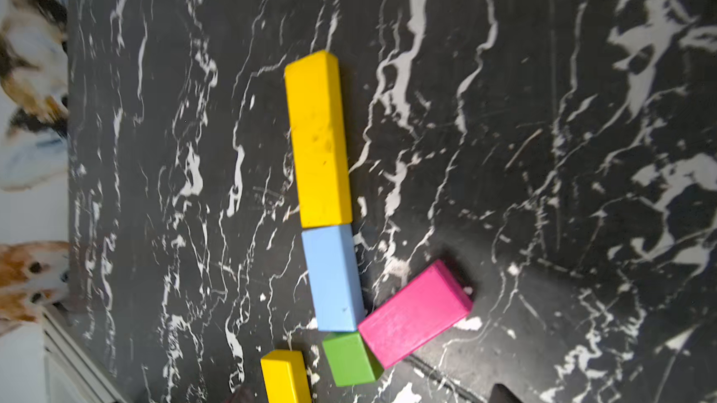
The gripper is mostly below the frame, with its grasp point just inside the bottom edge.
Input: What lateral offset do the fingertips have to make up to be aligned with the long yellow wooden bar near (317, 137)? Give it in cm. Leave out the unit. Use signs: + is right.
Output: -3.3
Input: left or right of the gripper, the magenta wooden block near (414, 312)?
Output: right
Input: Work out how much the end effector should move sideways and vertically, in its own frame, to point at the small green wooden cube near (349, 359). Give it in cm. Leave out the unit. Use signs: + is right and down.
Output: [-1.5, 4.8]
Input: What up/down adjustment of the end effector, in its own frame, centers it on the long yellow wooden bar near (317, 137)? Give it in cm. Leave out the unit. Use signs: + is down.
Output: -6.5
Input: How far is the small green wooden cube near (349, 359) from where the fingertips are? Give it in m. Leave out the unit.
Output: 0.078
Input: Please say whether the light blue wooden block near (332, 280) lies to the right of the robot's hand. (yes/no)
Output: No.
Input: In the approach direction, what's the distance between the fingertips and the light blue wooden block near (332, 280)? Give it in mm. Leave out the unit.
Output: 77
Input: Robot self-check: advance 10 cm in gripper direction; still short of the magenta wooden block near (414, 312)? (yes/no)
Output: No.
